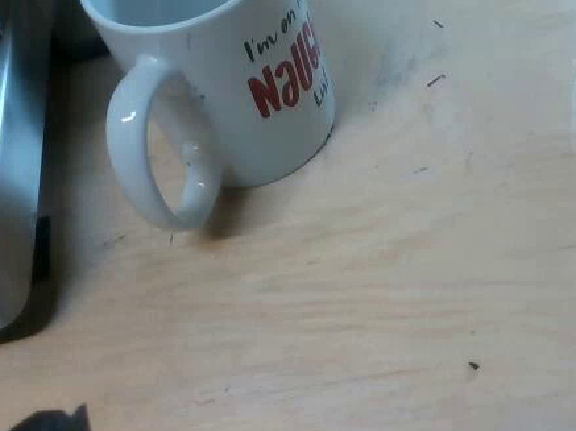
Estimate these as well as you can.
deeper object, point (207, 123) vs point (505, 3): Point (505, 3).
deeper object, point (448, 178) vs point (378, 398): Point (448, 178).
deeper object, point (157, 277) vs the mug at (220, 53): Point (157, 277).
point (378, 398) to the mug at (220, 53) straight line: 13.9cm.
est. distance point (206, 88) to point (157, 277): 8.8cm.
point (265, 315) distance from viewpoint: 32.5cm.
